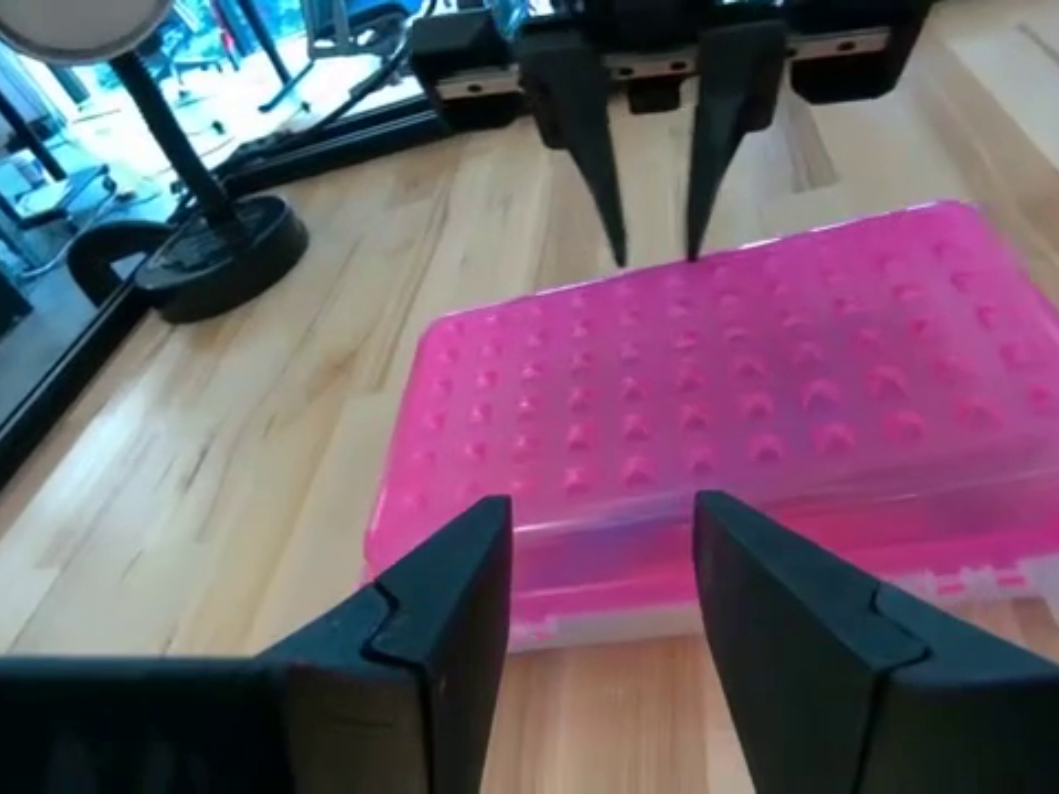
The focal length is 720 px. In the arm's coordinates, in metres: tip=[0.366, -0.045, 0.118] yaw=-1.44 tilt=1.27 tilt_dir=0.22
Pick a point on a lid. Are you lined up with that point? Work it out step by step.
Lid: pixel (658, 274)
Where the gripper would land if lowered straight down: below the picture
Error right in the picture ≈ 0.019 m
Error up in the picture ≈ 0.159 m
Picture right, in the arm's axes = (cos(yaw), sin(yaw)) = (cos(-1.44), sin(-1.44)) = (0.130, -0.991)
Picture up, in the arm's axes = (-sin(yaw), cos(yaw)) = (0.991, 0.130)
Move = error right × picture right + error up × picture up = 0.019 × (0.130, -0.991) + 0.159 × (0.991, 0.130) = (0.160, 0.002) m
New position = tip + move = (0.366, -0.045) + (0.160, 0.002) = (0.526, -0.043) m
Length of the move = √(0.160² + 0.002²) = 0.160 m
Lined up (within 0.02 m)? 0.160 ≥ 0.02, so no
